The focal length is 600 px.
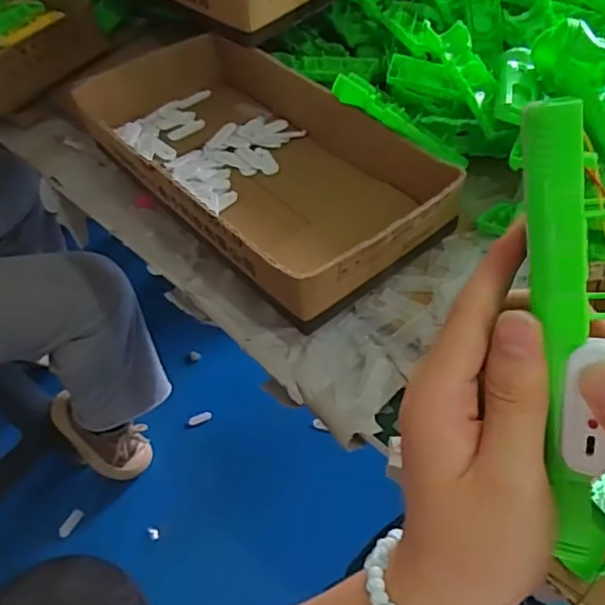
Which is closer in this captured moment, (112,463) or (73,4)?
(73,4)

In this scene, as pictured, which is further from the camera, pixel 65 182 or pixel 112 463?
pixel 112 463

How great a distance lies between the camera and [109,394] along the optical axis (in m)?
1.11

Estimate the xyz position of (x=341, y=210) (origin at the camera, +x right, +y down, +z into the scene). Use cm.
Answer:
(4.0, -9.6, 62.3)

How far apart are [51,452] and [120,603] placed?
32.8 cm

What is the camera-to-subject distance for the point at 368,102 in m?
0.63

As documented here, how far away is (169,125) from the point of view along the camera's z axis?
2.466 feet

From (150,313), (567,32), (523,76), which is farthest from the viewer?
(150,313)

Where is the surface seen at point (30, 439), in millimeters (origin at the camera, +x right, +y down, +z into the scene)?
(-548, 276, 1210)

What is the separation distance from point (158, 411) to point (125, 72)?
2.952 ft

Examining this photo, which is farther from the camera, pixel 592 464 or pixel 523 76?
pixel 523 76

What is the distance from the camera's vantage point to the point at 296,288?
19.38 inches

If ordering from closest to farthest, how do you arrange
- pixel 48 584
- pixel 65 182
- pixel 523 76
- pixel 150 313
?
pixel 523 76
pixel 65 182
pixel 48 584
pixel 150 313

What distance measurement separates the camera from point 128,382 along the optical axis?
1103 millimetres

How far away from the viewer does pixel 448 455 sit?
0.21 metres

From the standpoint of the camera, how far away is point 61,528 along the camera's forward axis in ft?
4.02

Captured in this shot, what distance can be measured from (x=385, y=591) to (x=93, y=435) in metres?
1.06

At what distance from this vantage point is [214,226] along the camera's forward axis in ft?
1.83

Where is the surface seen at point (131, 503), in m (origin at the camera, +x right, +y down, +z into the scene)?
(-0.367, 0.431, 1.291)

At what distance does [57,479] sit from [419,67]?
105.9 centimetres

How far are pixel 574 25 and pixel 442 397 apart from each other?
1.653 ft

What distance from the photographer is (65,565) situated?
44.72 inches

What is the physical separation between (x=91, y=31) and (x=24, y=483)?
2.817 feet
